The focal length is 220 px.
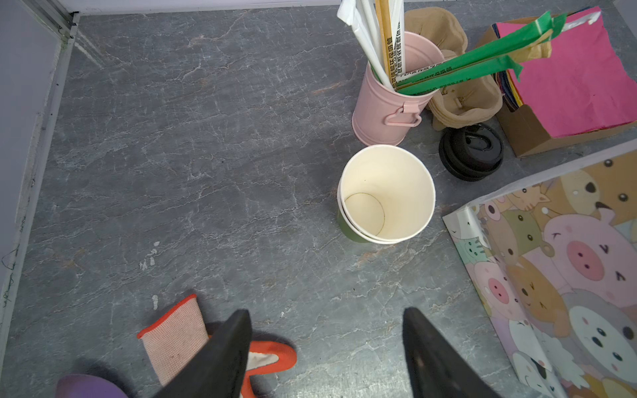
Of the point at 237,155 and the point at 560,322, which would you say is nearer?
the point at 560,322

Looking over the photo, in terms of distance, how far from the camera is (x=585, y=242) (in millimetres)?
160

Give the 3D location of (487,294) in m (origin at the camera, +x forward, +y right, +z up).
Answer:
(0.282, 0.210, -0.116)

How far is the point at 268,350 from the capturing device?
0.259 m

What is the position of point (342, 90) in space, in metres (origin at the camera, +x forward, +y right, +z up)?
(0.388, 0.037, 0.173)

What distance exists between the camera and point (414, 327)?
84mm

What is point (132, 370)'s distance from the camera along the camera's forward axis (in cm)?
26.1

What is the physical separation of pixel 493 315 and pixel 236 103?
0.468m

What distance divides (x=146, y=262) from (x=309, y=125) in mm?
293

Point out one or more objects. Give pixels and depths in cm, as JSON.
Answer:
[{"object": "white animal-print bag", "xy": [568, 276], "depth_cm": 17.9}]

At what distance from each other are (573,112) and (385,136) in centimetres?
29.1

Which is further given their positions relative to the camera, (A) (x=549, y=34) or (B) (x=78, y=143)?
(B) (x=78, y=143)

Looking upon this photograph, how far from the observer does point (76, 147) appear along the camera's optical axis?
1.095ft

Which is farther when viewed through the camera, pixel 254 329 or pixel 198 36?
pixel 198 36

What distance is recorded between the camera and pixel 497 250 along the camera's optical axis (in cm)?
24.0

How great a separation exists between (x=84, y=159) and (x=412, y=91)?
1.546 ft

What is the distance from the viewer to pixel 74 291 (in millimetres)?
281

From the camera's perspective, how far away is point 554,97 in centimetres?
34.6
